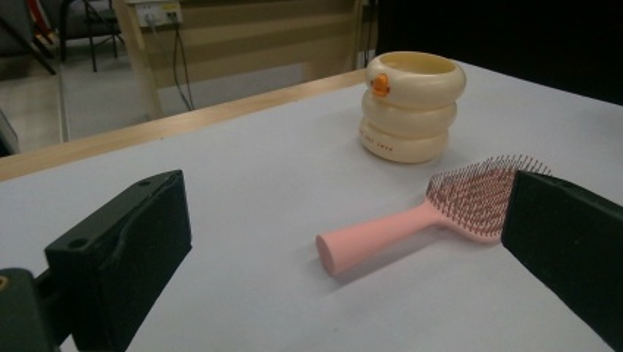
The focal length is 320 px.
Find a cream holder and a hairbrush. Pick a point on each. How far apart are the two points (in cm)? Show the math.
Cream holder: pixel (412, 107), depth ≈ 31.4 cm
Hairbrush: pixel (432, 216), depth ≈ 25.8 cm
Gap across the image ≈ 10.0 cm
Depth gap = 31.4 - 25.8 = 5.6 cm
Total distance = √(gap across the image² + depth gap²) = √(10.0² + 5.6²) = 11.5 cm
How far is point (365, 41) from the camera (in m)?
1.91
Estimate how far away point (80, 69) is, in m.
2.69
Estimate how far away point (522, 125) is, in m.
0.44
